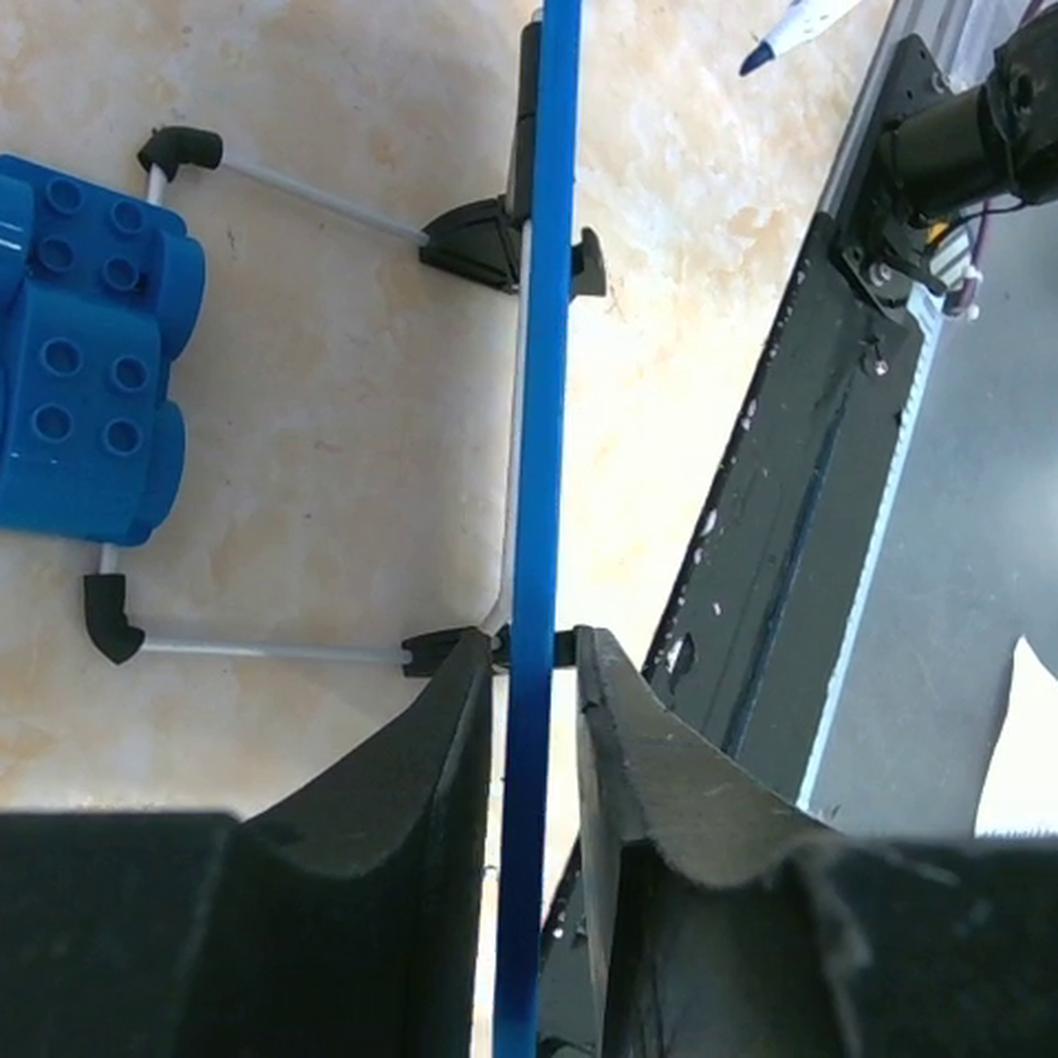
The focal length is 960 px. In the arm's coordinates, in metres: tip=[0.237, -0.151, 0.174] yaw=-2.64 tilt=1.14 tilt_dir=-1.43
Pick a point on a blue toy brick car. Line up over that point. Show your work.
Blue toy brick car: at (82, 265)
Where the gripper would land: (185, 659)
Error right in the image ≈ -0.042 m
Error up in the image ≈ 0.100 m
Image right, in the arm's axes = (cos(yaw), sin(yaw)) = (cos(-2.64), sin(-2.64)) = (-0.877, -0.481)
Image up, in the arm's axes = (-sin(yaw), cos(yaw)) = (0.481, -0.877)
Move = error right × image right + error up × image up = -0.042 × (-0.877, -0.481) + 0.100 × (0.481, -0.877) = (0.085, -0.067) m
Goal = tip + move = (0.237, -0.151) + (0.085, -0.067) = (0.322, -0.218) m
Length of the move = √(0.085² + (-0.067)²) = 0.108 m
Lined up before moving (within 0.02 m)? 0.108 ≥ 0.02, so no
